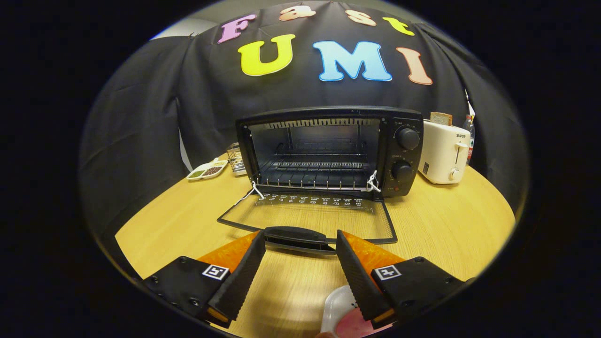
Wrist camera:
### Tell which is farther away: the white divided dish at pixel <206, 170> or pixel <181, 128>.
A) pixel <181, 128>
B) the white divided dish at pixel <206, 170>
A

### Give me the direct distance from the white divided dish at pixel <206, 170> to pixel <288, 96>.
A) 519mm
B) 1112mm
A

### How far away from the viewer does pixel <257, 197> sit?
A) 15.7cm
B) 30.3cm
B

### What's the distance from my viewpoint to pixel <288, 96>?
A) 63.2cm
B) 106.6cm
A

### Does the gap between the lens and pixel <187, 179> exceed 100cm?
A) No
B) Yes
A

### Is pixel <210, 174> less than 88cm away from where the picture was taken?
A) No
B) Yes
B

